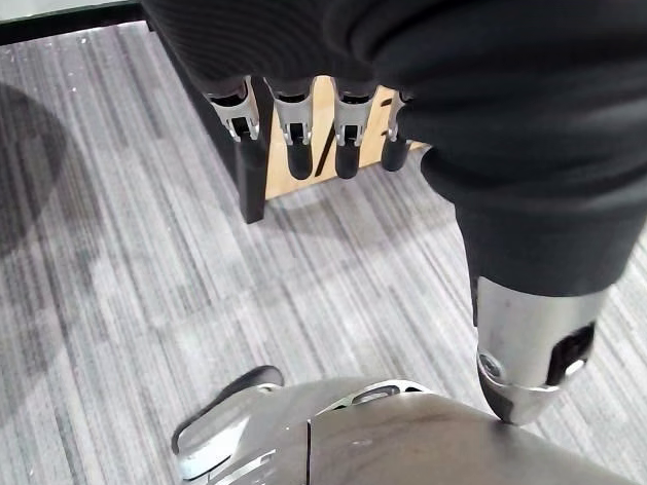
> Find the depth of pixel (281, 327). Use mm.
Looks like 575 mm.
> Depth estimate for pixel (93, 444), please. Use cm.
Maybe 46.7 cm.
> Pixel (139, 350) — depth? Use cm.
52.4 cm from the camera.
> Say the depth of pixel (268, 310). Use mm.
Approximately 582 mm.
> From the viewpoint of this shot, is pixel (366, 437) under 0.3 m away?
Yes
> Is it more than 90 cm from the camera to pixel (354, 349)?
No
